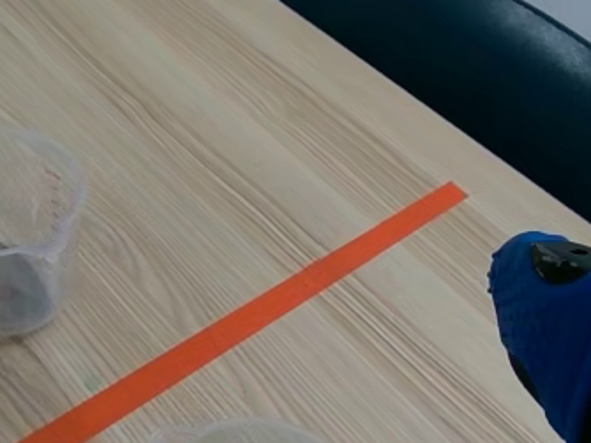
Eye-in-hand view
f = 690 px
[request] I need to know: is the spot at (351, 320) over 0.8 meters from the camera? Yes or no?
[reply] No.
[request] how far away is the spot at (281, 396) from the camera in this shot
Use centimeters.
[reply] 38.7 centimeters.
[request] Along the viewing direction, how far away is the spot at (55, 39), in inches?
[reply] 22.8 inches.
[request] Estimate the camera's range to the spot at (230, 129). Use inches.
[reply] 21.2 inches.
